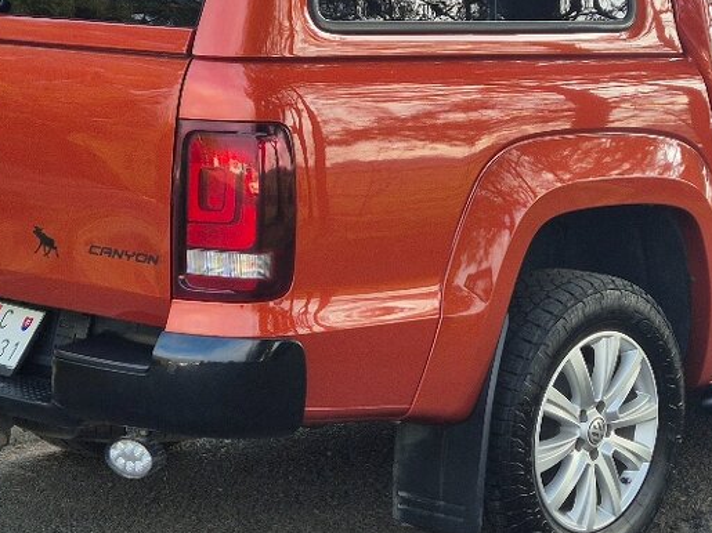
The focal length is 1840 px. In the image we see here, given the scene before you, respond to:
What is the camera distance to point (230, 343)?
405cm

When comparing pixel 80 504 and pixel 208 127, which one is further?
pixel 80 504

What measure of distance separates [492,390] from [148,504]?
1.38m

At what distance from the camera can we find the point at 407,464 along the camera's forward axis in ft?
15.3

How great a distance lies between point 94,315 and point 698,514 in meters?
2.00

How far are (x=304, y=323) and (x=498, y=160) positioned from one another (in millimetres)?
683

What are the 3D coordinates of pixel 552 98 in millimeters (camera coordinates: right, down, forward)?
(494, -423, 4597)

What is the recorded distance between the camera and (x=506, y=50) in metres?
4.54

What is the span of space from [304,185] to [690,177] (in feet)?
4.43

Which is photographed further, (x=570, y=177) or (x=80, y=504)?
(x=80, y=504)

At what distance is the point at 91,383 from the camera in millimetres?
4194

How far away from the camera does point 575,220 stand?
4.90 meters

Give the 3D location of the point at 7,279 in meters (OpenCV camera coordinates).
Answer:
(-0.83, 0.03, 4.49)

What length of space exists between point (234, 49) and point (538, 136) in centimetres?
90

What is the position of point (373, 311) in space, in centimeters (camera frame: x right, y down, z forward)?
(4, 10, 424)

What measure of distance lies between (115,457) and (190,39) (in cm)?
100

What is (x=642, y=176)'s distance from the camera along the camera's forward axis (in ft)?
15.7

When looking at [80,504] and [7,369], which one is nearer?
[7,369]

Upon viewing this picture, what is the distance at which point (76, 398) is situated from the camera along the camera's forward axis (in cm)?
424

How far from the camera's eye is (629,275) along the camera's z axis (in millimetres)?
5197

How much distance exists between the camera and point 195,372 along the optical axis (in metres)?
4.06
